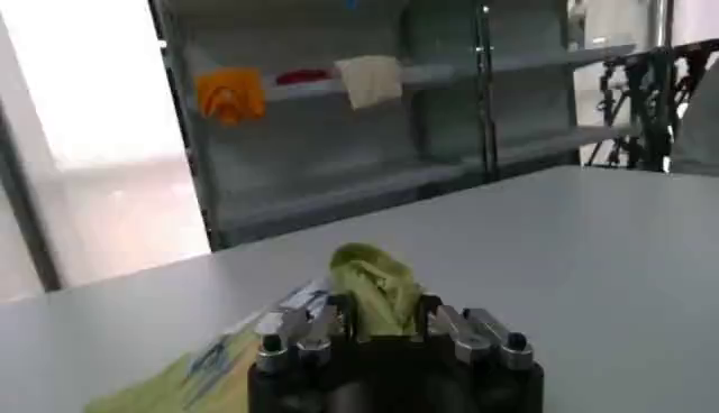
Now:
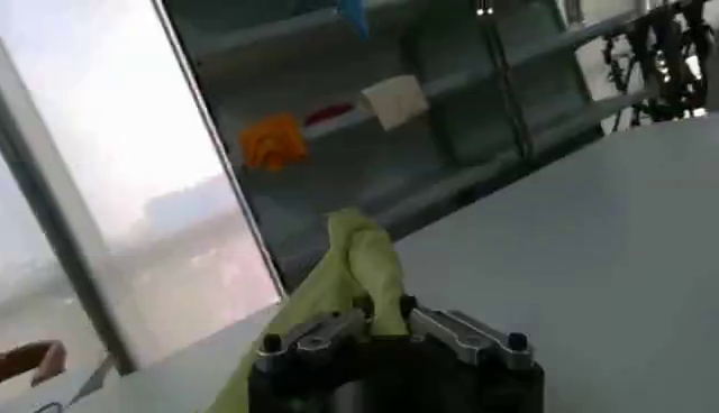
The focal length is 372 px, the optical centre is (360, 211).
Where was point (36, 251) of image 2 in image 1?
out of view
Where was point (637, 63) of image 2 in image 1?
[628, 98]
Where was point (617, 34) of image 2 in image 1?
[616, 64]
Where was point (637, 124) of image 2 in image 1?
[615, 158]
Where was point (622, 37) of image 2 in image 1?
[621, 68]
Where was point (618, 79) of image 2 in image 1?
[608, 109]
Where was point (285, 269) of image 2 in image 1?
[224, 227]
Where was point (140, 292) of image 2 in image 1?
[80, 216]
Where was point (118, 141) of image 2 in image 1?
[80, 56]
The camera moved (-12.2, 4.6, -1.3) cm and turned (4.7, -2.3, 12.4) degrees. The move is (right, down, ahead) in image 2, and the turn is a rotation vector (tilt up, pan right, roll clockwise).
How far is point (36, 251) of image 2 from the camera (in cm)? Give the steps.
Same point in image 1: out of view, so can't triangulate
Depth by eye ~ 145.4 cm
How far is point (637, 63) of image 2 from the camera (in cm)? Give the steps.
Same point in image 1: (628, 98)
Lens distortion: small
Corrected for the turn = (628, 98) rotated by (-4.7, 2.3, -12.4) degrees = (616, 72)
Disparity in x = 616 - 637 = -21 px
Pixels from centre = 616 - 360 = 256 px
Depth = (focal length * move right - pixels from centre * move ahead) / disparity = (372 * (-12.2) - 256 * (-1.3)) / (-21) = (-4538.4 - (-332.8)) / (-21) = -4205.6 / (-21) = 200.3 cm
